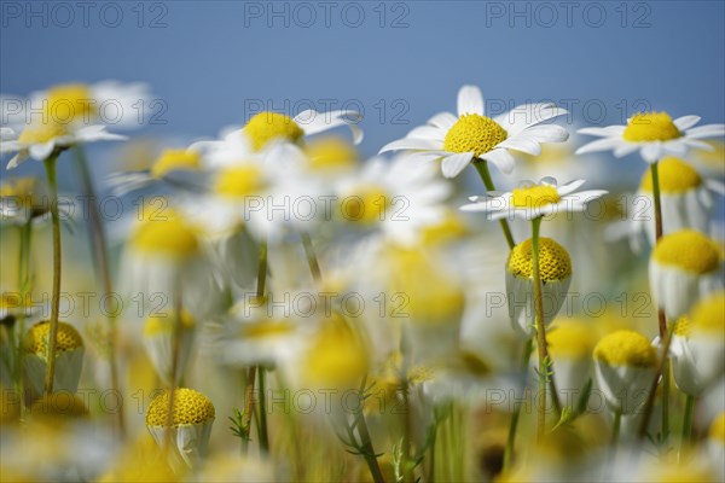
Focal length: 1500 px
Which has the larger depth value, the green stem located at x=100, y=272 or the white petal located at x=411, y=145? The white petal.
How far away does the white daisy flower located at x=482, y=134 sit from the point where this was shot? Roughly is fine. ~11 inches.
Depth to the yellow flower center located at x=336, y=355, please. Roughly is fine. ~8 inches.
